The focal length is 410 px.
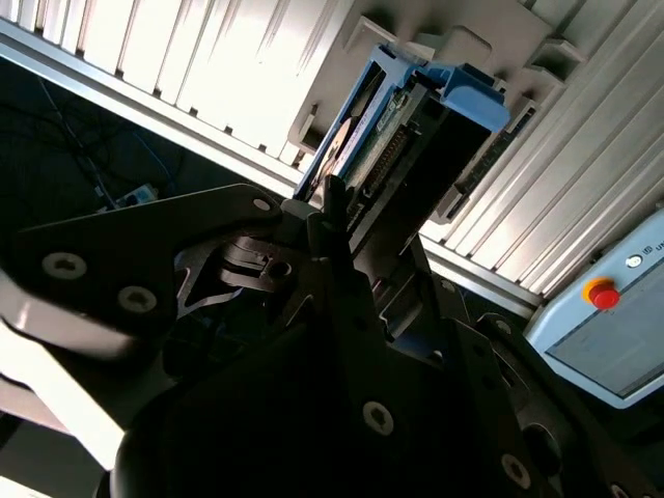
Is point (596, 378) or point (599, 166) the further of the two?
point (596, 378)

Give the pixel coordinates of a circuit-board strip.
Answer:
[393, 142]

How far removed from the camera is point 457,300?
0.122 meters

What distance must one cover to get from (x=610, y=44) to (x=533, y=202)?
0.552ft

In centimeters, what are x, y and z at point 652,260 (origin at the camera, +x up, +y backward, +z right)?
(-1.6, -46.3, 36.6)

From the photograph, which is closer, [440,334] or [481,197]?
[440,334]

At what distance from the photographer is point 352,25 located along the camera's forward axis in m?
0.382

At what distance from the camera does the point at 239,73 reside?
0.409 metres

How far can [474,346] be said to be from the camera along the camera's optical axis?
9.5 cm

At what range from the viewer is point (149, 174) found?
134.9cm

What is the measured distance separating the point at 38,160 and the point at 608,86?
60.98 inches

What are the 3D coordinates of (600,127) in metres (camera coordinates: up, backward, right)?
(0.126, -0.426, 0.283)

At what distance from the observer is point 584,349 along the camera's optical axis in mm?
531

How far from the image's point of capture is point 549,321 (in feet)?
1.671

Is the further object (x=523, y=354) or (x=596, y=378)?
(x=596, y=378)

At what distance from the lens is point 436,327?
10.9 centimetres

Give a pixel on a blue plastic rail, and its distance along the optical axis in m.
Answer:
(465,95), 0.109 m

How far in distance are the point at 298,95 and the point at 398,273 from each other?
333 mm

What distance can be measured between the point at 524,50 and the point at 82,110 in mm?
1309
